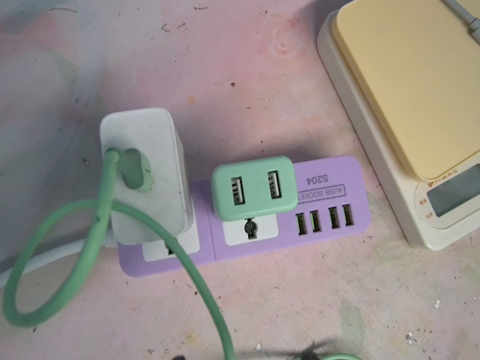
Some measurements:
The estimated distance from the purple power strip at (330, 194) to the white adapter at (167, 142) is 11.1 centimeters.
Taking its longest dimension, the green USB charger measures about 4.0 centimeters.
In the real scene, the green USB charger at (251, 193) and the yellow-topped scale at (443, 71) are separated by 16.1 centimeters, point to point.
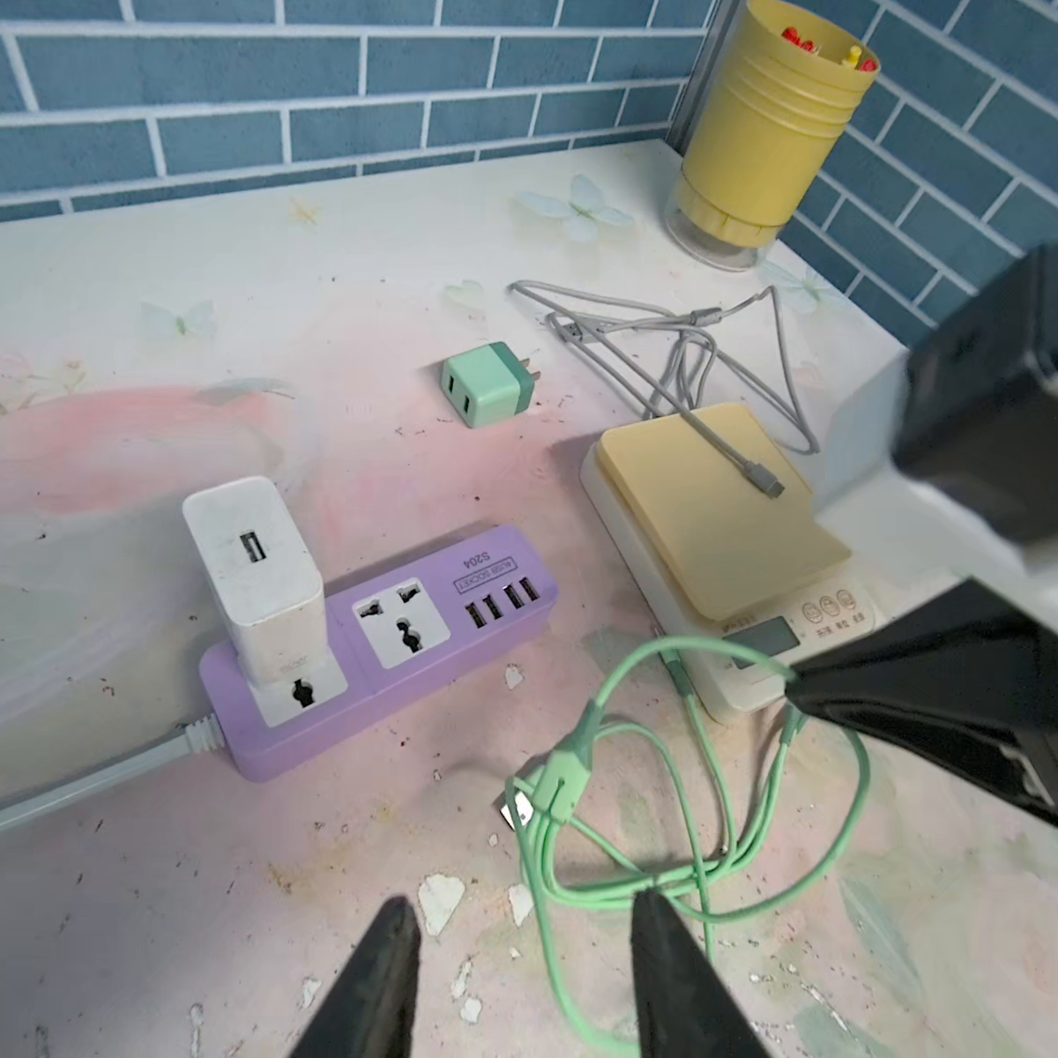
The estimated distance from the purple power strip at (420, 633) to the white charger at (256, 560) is 8.0 centimeters.
